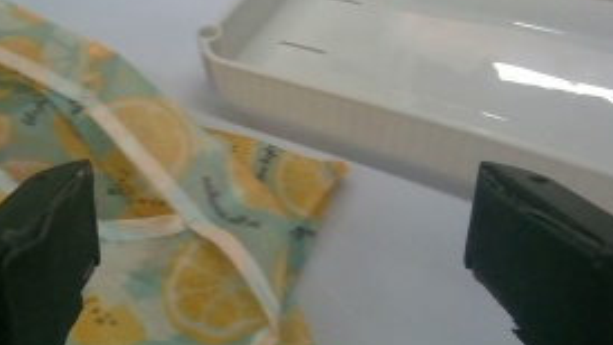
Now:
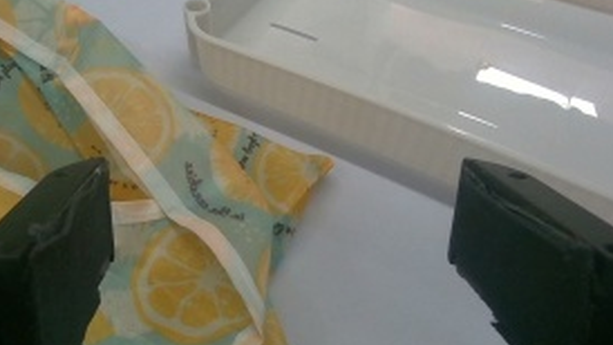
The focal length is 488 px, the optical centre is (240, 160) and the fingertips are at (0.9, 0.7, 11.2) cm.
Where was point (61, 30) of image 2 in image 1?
[85, 65]
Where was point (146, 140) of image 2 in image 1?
[166, 159]
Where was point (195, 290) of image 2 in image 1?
[218, 294]
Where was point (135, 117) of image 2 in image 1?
[155, 139]
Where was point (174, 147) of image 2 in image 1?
[193, 163]
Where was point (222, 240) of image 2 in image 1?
[239, 247]
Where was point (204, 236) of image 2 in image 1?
[222, 244]
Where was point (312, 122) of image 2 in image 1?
[327, 130]
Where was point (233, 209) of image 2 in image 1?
[250, 217]
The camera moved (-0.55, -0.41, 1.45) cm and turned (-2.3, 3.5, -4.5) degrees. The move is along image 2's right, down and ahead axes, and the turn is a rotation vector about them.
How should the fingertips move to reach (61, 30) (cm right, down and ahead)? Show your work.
In image 1: (85, 65)
Lens distortion: small
With the camera's turn undone = (85, 65) rotated by (2.3, -3.5, 4.5) degrees = (59, 29)
Disparity in x = 59 − 61 = -2 px, too small to triangulate
Depth ≈ 21.2 cm
Right of the camera = (x − centre x) × depth ÷ focal length = (61 − 240) × 21.2 ÷ 488 = -7.8 cm
Down from the camera = (y − centre y) × depth ÷ focal length = (30 − 160) × 21.2 ÷ 488 = -5.6 cm
From the fingertips = (right, down, depth) − fingertips = (-7.8, -5.6, 21.2) − (0.9, 0.7, 11.2) = (-8.7, -6.3, 10.0) cm
Between the fingers? no
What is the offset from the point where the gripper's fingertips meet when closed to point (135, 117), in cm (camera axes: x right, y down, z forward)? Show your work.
In image 1: (155, 139)
Lens distortion: small
With the camera's turn undone = (155, 139) rotated by (2.3, -3.5, 4.5) degrees = (126, 111)
Disparity in x = 126 − 135 = -9 px, too small to triangulate
Depth ≈ 19.1 cm
Right of the camera = (x − centre x) × depth ÷ focal length = (135 − 240) × 19.1 ÷ 488 = -4.1 cm
Down from the camera = (y − centre y) × depth ÷ focal length = (117 − 160) × 19.1 ÷ 488 = -1.7 cm
From the fingertips = (right, down, depth) − fingertips = (-4.1, -1.7, 19.1) − (0.9, 0.7, 11.2) = (-5.0, -2.4, 7.9) cm
Between the fingers? no
